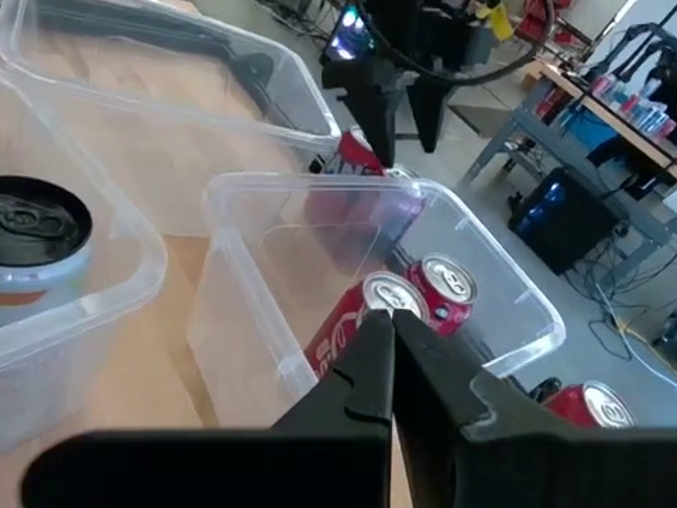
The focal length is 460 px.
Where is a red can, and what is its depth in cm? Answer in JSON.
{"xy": [437, 275], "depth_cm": 38.3}
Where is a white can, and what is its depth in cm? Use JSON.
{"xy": [11, 225], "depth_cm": 18.9}
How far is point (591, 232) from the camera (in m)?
2.611
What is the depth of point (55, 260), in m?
0.189
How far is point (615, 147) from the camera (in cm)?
281.8
